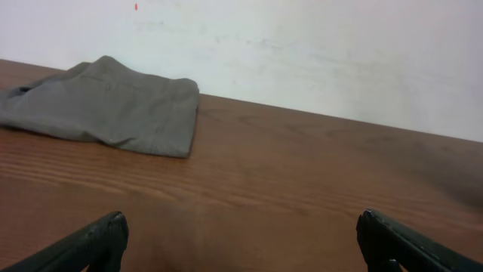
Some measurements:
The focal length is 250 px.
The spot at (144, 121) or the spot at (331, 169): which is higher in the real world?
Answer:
The spot at (144, 121).
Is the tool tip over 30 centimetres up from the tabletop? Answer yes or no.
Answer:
No.
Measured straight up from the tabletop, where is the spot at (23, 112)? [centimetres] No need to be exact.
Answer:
3 centimetres.
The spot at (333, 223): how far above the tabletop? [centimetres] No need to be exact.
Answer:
0 centimetres.
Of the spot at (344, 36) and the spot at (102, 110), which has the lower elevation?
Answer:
The spot at (102, 110).
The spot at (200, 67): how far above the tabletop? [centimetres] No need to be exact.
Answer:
6 centimetres.
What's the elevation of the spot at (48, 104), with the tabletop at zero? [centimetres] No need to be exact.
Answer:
3 centimetres.
